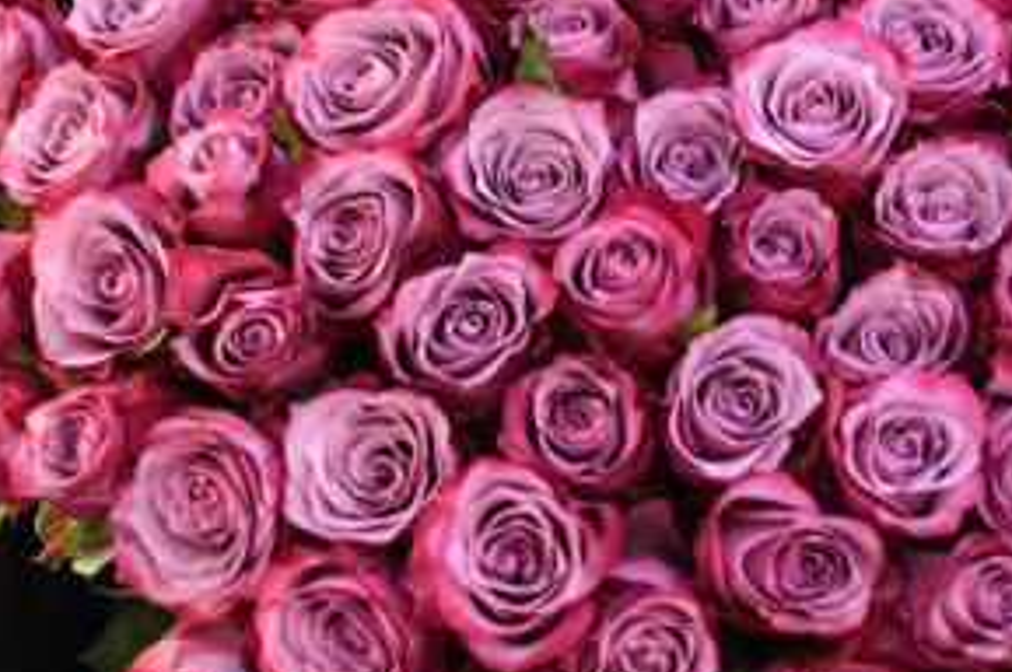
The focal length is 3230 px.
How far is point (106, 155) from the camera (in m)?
0.919
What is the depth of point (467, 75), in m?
0.904
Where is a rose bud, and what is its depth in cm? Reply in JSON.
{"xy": [509, 565], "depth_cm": 85.1}
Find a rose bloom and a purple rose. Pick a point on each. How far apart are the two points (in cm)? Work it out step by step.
Rose bloom: at (344, 652), depth ≈ 86.2 cm
Purple rose: at (201, 512), depth ≈ 87.8 cm
Difference in the image plane ≈ 5.4 cm
Depth difference = 87.8 - 86.2 = 1.6 cm
Total distance = sqrt(difference in the image plane^2 + depth difference^2) = sqrt(5.4^2 + 1.6^2) = 5.6 cm
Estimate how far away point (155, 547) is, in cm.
87.8
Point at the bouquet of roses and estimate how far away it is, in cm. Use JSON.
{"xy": [709, 288], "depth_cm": 88.5}
